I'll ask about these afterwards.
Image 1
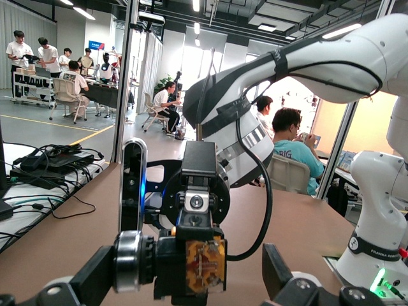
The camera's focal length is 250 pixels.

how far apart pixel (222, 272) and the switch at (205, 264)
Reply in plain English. It's about 1.2 centimeters.
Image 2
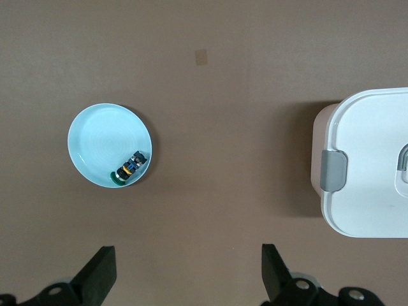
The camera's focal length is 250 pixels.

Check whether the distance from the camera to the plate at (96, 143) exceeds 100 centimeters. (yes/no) No
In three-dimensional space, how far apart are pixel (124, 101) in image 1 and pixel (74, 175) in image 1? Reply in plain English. I'd say 48.3 centimeters.
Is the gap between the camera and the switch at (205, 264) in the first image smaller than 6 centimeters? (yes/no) No
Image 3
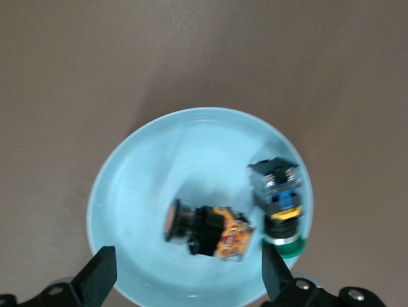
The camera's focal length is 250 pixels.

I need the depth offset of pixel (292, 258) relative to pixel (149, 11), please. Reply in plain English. Around 4.1 centimeters deeper.
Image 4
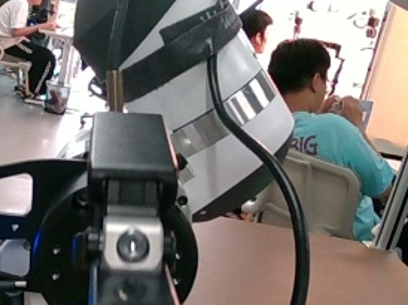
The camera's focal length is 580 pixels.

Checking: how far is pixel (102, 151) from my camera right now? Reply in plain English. Roughly 18.3 centimeters from the viewpoint.
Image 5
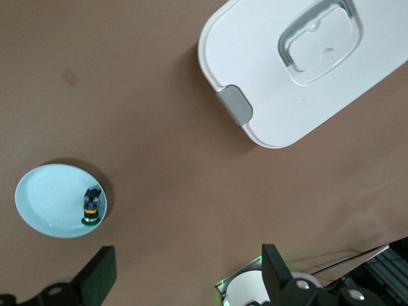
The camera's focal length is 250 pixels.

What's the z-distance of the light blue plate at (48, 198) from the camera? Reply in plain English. The light blue plate at (48, 198) sits about 55.0 centimeters away.
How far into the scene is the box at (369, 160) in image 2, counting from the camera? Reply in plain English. Close to 37.3 centimeters.
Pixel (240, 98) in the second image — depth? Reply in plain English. Pixel (240, 98) in the second image sits about 51.0 centimeters away.
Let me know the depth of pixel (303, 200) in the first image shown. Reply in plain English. The depth is 145.7 centimeters.
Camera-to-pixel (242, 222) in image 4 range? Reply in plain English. 154.8 centimeters.
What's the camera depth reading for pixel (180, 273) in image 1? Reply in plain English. Estimated at 15.5 centimeters.
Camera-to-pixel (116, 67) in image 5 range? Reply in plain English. Its depth is about 47.5 centimeters.
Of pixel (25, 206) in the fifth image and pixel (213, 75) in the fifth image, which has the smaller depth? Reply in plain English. Pixel (213, 75) in the fifth image is nearer the lens.
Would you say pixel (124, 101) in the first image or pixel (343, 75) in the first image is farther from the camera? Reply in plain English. Pixel (124, 101) in the first image is further.
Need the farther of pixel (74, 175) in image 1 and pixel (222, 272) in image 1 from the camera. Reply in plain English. Pixel (74, 175) in image 1, it's more distant.
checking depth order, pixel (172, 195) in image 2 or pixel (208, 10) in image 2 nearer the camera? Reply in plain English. It's pixel (208, 10) in image 2.
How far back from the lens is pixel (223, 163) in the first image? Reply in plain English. I'd estimate 42.2 centimeters.
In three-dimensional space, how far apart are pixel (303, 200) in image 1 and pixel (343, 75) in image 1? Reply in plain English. Straight line: 115.7 centimeters.
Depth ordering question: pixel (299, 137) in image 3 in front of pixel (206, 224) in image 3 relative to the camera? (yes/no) No
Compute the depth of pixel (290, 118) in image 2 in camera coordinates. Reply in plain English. It's about 51.3 centimeters away.
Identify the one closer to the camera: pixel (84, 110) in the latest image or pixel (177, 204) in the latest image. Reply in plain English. It's pixel (84, 110) in the latest image.
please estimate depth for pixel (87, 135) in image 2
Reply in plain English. That's 54.3 centimeters.
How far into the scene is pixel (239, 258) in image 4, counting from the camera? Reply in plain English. Pixel (239, 258) in image 4 sits about 129.0 centimeters away.
